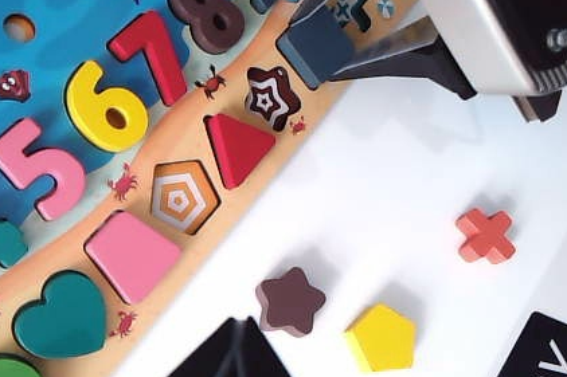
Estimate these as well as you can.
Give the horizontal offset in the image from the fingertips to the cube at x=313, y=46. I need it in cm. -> Roughly 1.8 centimetres right for the cube at x=313, y=46.
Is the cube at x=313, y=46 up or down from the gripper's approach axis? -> Shift up.
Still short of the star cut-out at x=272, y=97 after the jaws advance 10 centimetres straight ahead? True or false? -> True.
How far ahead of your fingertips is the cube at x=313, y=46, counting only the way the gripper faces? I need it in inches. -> 8.8 inches.
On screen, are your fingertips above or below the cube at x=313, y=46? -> In the image, the fingertips are below the cube at x=313, y=46.
